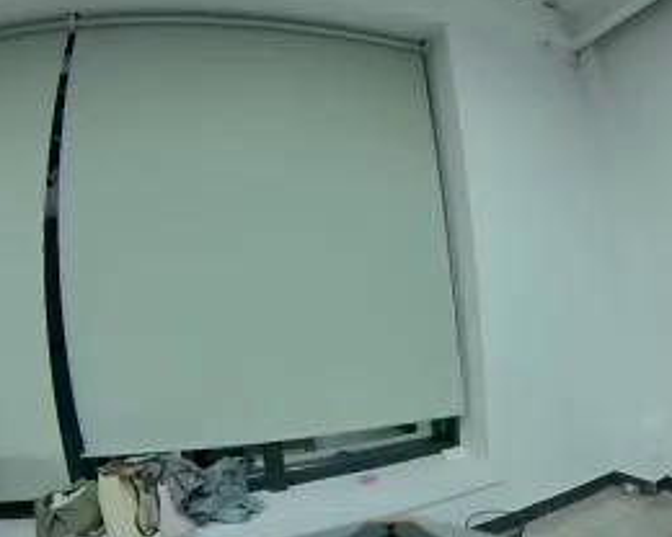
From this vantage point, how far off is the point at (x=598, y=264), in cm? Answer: Maybe 183.1 centimetres.
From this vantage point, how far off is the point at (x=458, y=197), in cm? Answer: Maybe 175.5 centimetres.
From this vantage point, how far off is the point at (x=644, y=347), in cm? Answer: Maybe 168.6 centimetres.
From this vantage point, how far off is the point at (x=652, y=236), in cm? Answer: Maybe 167.0 centimetres.
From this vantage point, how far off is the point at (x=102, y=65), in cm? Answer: Maybe 157.1 centimetres.
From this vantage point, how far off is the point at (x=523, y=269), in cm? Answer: Maybe 169.6 centimetres.
